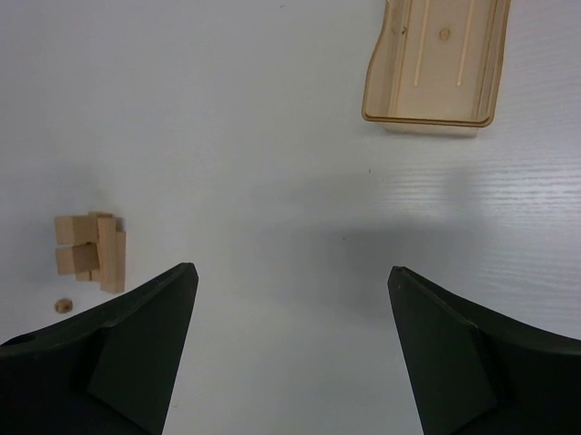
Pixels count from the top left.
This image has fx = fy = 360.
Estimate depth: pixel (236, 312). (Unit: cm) Roughly 37.0 cm.
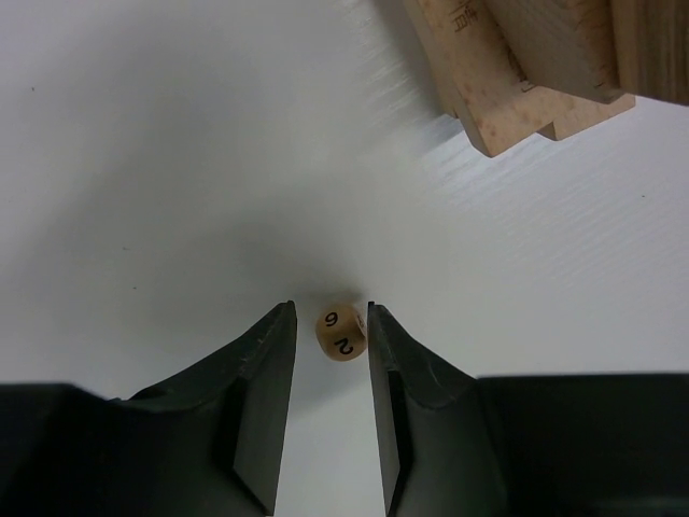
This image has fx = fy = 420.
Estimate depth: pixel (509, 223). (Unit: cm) Roughly 15.1 cm.
